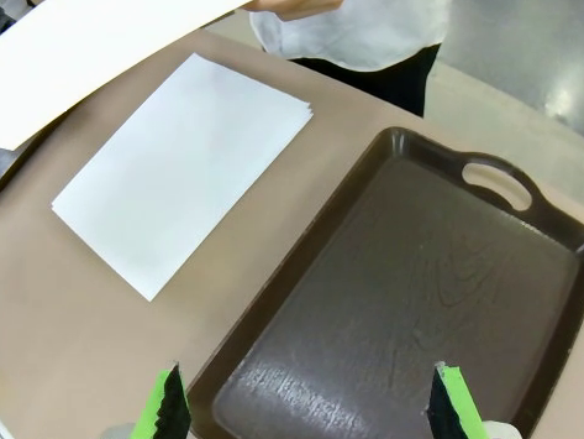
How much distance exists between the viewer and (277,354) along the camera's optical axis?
42.4 centimetres

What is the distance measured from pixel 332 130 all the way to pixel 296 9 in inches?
8.02

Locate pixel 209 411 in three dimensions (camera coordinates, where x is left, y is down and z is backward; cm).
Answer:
(8.2, 18.9, -41.4)

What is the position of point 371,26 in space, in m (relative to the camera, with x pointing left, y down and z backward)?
(-0.108, -0.267, -0.578)

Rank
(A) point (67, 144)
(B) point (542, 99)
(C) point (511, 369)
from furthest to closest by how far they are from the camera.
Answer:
1. (B) point (542, 99)
2. (A) point (67, 144)
3. (C) point (511, 369)

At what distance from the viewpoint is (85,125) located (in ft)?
2.136

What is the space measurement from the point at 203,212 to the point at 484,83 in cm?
133.4

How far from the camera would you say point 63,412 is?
450 mm

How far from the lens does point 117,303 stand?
496mm

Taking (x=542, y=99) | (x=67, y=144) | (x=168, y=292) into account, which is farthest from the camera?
(x=542, y=99)

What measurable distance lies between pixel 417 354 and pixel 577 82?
153.7 centimetres

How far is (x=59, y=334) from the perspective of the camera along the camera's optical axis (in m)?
0.498

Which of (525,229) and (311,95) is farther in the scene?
(311,95)

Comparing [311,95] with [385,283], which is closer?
[385,283]

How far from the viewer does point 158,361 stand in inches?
17.71

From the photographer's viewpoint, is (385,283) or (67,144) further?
(67,144)

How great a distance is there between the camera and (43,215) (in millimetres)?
590

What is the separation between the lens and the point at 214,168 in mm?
544

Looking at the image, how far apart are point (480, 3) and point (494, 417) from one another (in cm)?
183.7

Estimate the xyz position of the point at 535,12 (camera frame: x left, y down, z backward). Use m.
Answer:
(-1.032, -0.895, -1.592)

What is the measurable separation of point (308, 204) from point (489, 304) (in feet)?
0.712

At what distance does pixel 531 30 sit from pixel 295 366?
1.753 m

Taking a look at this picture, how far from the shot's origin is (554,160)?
51.02 inches
